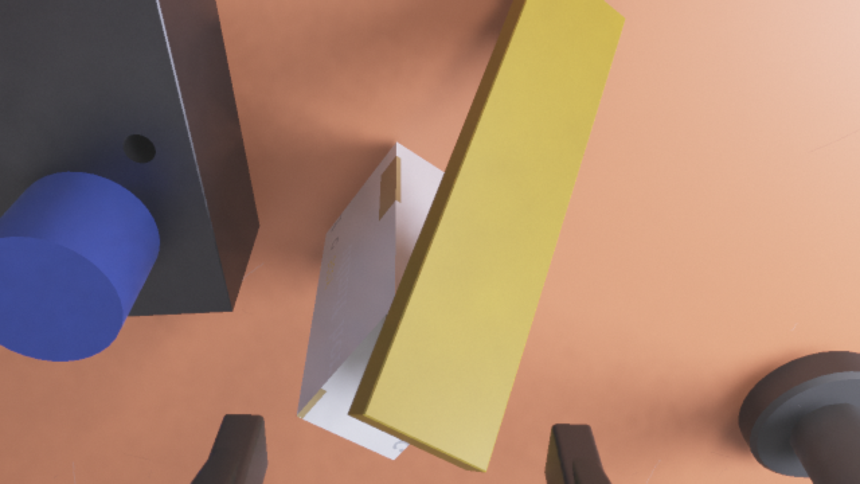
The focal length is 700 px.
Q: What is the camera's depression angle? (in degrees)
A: 57
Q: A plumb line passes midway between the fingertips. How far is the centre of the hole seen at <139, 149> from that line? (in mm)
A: 96
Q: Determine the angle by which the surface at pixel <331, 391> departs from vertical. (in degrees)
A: 89
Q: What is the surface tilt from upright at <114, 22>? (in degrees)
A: 90
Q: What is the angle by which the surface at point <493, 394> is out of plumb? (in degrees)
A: 38
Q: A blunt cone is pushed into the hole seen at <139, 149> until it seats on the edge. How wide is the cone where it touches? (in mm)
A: 11
